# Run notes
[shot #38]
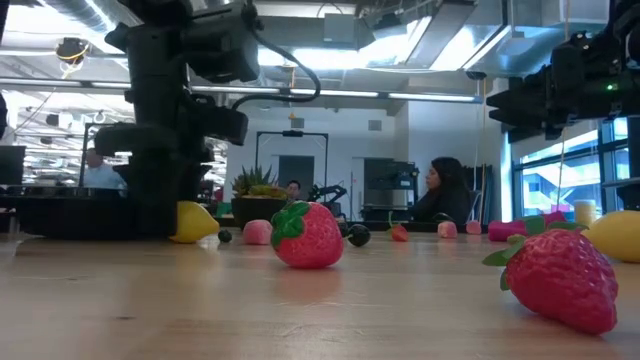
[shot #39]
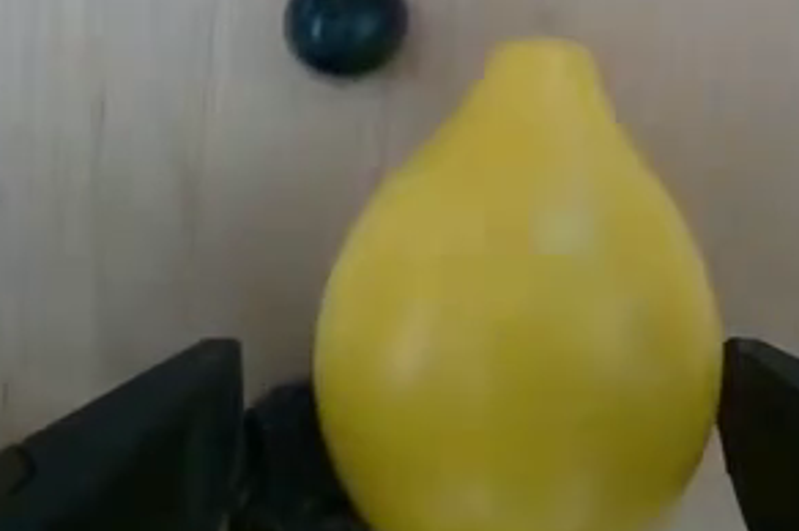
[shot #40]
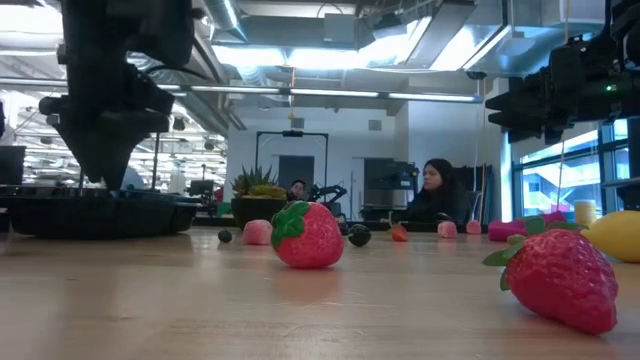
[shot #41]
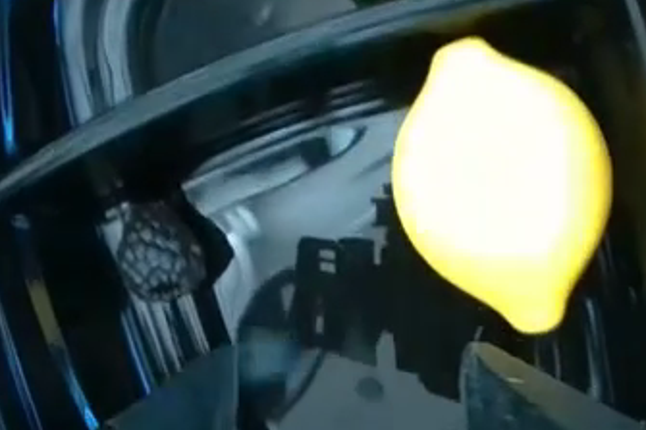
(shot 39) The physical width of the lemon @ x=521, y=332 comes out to 4.8 centimeters.
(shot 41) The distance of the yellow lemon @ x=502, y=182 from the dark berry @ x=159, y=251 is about 8.8 centimeters.
